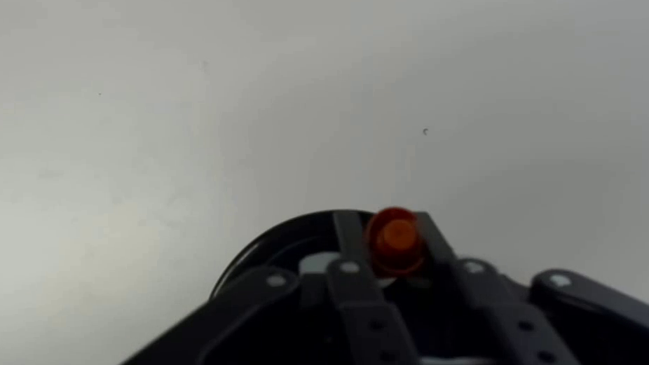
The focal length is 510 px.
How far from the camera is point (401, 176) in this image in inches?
11.77

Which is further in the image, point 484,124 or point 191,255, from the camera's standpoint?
point 484,124

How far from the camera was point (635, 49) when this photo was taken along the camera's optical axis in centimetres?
33.6

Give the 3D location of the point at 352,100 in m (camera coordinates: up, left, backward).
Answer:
(0.049, -0.016, -0.312)

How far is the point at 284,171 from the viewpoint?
0.295 metres

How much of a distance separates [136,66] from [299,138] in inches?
4.37

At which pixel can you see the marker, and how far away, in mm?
[397, 244], 145 mm

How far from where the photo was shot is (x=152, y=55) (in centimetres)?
31.3

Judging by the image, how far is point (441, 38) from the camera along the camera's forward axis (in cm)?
33.0

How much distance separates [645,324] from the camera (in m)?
0.109

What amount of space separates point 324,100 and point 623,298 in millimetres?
216

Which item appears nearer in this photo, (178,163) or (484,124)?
(178,163)

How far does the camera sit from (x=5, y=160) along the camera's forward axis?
11.22 inches

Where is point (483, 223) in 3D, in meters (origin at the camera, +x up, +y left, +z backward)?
(-0.023, -0.088, -0.294)

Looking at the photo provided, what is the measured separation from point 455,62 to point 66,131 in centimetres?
23.8

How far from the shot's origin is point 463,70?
1.061ft

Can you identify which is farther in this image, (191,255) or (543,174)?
(543,174)

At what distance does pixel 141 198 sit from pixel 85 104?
0.231ft
